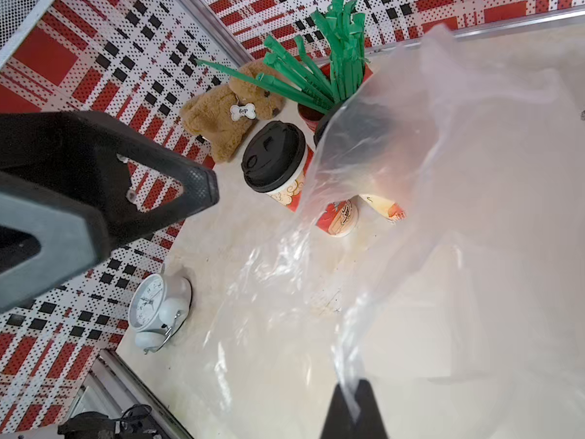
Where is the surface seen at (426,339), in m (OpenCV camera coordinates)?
(0.159, 0.131, 0.363)

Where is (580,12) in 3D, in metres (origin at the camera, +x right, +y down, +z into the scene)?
(0.414, -0.278, 0.407)

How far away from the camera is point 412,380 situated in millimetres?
355

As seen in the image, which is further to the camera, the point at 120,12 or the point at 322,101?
the point at 120,12

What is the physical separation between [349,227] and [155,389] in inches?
17.45

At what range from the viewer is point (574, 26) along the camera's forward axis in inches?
15.71

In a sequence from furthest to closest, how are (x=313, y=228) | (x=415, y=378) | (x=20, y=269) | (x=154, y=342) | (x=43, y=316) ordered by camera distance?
(x=43, y=316) → (x=154, y=342) → (x=313, y=228) → (x=415, y=378) → (x=20, y=269)

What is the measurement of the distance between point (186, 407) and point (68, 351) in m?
0.347

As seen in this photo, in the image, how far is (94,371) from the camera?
2.530ft

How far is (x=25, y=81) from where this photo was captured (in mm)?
650

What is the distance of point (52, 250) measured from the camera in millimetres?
108

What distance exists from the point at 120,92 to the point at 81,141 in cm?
66.7

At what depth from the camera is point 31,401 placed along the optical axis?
729 mm

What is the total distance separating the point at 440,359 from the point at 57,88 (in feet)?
2.545

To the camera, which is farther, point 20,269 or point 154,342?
point 154,342

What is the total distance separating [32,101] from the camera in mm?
661

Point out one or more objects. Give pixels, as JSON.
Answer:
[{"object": "loose transparent carrier bag", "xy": [506, 236]}]

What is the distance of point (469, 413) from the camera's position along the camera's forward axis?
30.6 cm
